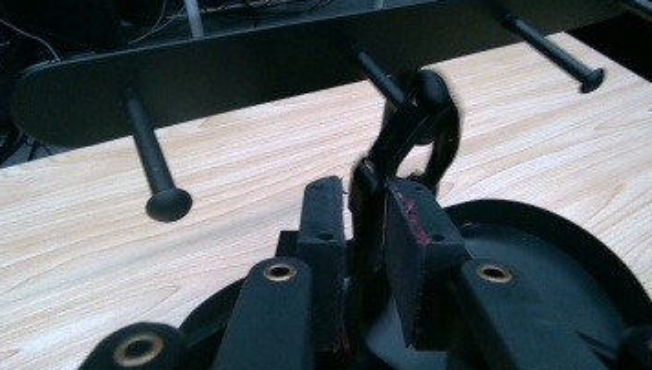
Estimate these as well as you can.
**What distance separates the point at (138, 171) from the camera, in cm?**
The depth is 34.0 centimetres.

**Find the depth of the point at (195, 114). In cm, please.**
That's 11.4 centimetres.

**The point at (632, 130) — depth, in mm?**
It's about 383 millimetres away.

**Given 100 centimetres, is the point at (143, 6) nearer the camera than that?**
no

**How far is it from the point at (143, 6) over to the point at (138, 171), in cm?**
Best guess: 161.0 centimetres.

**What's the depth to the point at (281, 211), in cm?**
The depth is 31.4 centimetres.

